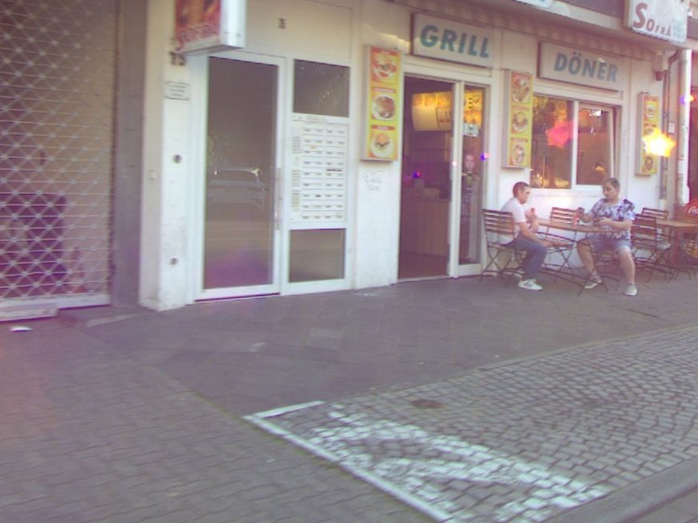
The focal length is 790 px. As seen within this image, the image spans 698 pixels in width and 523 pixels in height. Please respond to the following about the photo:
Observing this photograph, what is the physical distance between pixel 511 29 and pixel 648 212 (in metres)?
3.92

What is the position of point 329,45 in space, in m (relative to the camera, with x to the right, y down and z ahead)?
(-0.22, -2.20, 8.22)

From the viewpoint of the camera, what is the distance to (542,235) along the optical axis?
31.3 feet

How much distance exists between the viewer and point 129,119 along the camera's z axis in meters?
7.19

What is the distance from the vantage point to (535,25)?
991 centimetres

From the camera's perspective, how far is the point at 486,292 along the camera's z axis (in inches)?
346

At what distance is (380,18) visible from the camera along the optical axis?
8.55 m

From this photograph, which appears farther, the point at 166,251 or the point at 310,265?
the point at 310,265

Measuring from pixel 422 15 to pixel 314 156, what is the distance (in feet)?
7.06

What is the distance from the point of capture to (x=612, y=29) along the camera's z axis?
11179 mm

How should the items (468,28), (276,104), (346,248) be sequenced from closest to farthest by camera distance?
(276,104) → (346,248) → (468,28)

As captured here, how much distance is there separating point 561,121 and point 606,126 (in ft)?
2.35

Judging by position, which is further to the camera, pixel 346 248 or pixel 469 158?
pixel 469 158

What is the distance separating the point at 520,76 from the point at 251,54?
4.02m

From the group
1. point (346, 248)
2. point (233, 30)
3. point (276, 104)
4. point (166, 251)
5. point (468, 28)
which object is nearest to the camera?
point (233, 30)

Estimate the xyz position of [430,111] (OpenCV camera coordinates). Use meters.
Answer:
(1.52, -2.72, 14.76)

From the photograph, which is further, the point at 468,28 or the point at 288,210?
the point at 468,28

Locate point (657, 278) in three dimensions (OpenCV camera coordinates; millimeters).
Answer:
(4161, 212, 10827)

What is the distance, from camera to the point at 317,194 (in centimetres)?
833

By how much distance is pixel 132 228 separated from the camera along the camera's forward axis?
734cm

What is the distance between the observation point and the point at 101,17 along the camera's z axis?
799cm

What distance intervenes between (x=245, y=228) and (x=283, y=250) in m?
2.27

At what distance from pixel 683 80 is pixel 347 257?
7494mm
